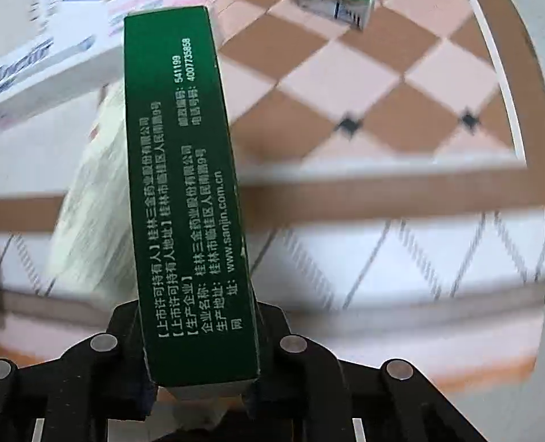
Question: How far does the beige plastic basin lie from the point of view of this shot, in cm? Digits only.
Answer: No beige plastic basin visible.

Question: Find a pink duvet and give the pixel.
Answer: Not in view.

